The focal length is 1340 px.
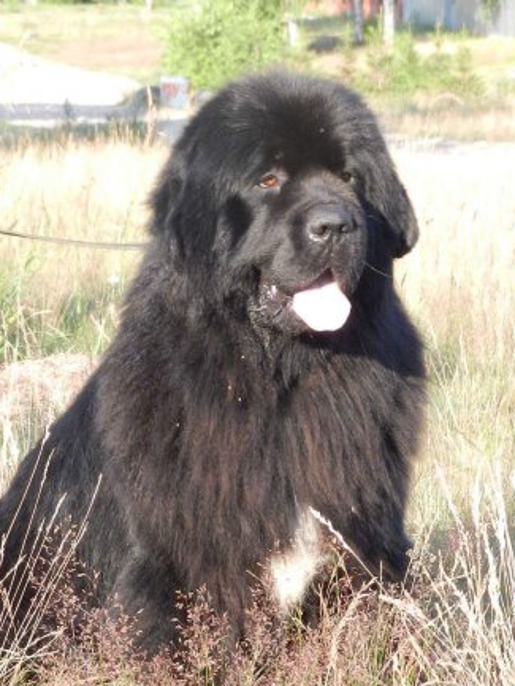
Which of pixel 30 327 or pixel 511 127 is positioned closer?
pixel 30 327

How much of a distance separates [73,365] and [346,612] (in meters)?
2.65

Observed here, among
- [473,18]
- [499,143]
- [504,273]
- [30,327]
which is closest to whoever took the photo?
[30,327]

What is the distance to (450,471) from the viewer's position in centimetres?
466

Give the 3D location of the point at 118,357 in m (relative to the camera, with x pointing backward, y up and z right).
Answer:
(-3.21, -0.03, -0.33)

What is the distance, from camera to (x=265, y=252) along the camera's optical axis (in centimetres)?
307

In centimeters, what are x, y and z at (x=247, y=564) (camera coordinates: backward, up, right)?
(-303, -49, -2)

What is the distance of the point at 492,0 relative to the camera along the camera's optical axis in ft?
164

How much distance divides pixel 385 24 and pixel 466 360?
39220 millimetres

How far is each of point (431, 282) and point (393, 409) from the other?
154 inches

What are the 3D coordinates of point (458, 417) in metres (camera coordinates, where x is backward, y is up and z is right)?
(-5.13, -0.28, 0.76)

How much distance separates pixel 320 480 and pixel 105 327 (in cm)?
309

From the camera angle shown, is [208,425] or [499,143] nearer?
[208,425]

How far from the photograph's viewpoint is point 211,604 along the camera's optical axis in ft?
9.79

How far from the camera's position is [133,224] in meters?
7.56

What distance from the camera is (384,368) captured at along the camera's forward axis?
3202 mm

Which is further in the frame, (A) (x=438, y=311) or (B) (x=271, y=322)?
(A) (x=438, y=311)

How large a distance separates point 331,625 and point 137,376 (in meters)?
0.71

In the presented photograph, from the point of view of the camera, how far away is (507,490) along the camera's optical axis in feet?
15.2

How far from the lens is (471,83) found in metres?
31.9

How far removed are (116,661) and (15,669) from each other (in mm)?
247

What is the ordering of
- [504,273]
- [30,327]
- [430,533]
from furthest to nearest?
1. [504,273]
2. [30,327]
3. [430,533]

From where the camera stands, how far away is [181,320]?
3133 mm
